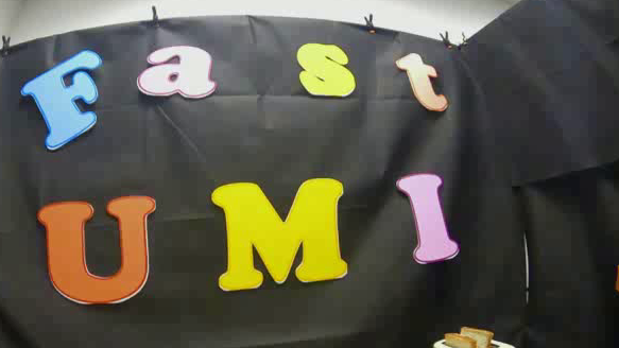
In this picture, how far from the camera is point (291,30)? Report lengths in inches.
39.3 inches.
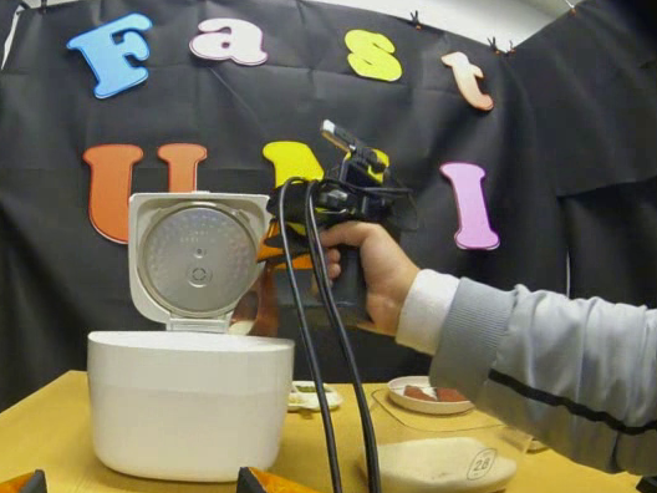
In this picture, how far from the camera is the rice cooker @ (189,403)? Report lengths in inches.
12.8 inches.
